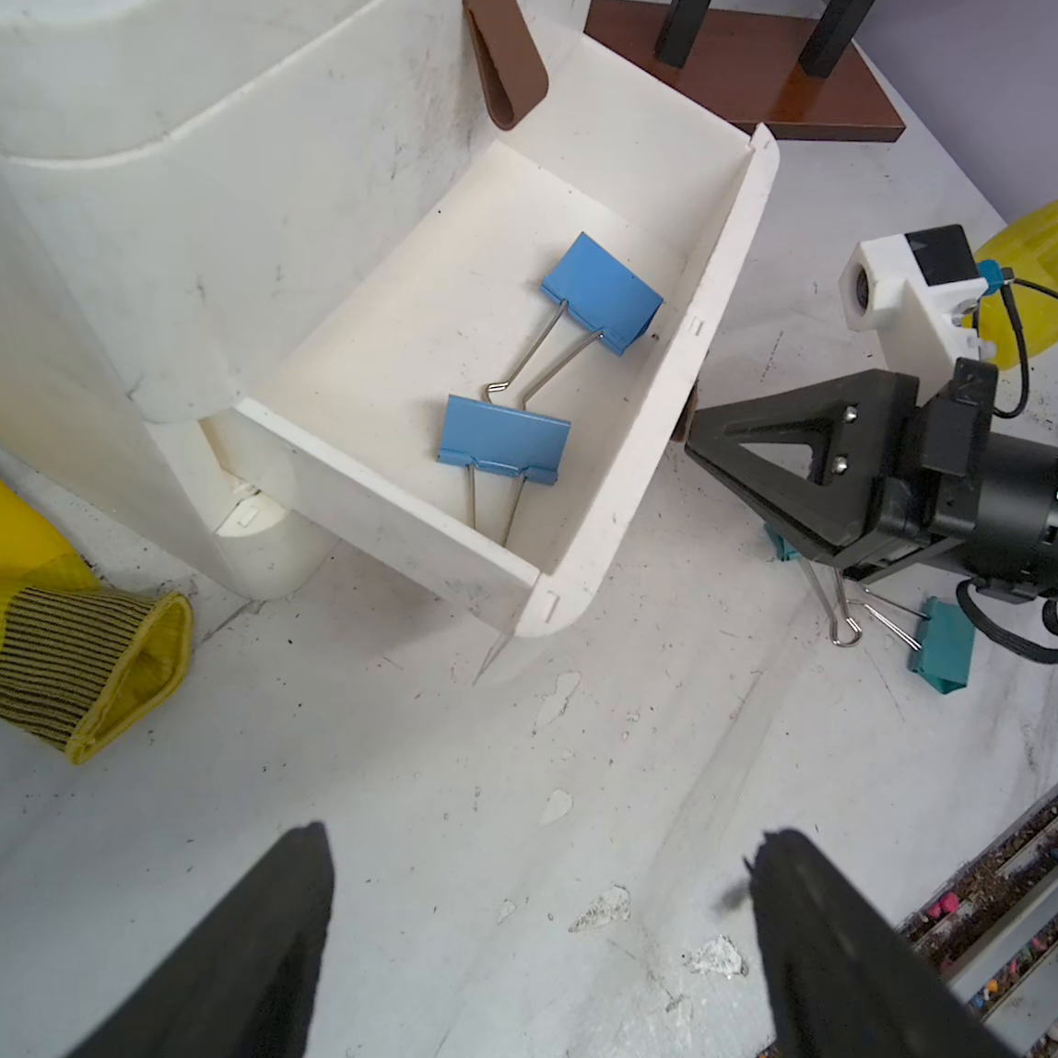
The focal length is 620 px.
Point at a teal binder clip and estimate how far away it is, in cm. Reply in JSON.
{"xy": [944, 641], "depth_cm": 37.2}
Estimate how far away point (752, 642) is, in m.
0.359
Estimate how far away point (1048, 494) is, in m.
0.234
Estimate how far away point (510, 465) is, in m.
0.260
